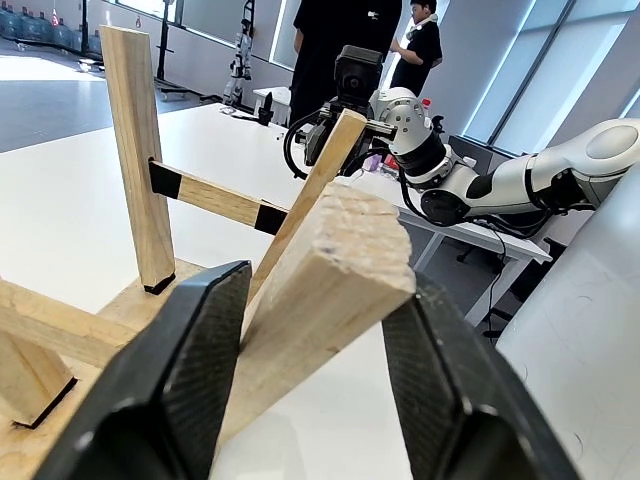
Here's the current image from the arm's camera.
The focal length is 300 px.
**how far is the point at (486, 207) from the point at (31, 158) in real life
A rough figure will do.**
70 cm

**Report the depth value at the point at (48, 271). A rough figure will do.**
31 cm

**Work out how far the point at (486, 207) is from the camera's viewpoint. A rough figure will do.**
42 cm

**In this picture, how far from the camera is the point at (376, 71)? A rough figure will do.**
29 cm

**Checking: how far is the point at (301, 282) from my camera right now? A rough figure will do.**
7 cm

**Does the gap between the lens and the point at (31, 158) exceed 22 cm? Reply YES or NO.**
YES

